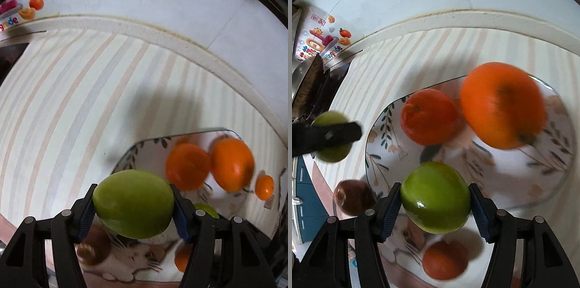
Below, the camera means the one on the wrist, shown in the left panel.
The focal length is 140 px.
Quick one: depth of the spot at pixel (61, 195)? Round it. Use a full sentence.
The scene depth at the spot at pixel (61, 195) is 17 cm.
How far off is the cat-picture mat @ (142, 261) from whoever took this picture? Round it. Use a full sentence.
The range from the camera to the cat-picture mat @ (142, 261) is 17 cm.
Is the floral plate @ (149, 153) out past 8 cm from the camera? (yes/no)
Yes.
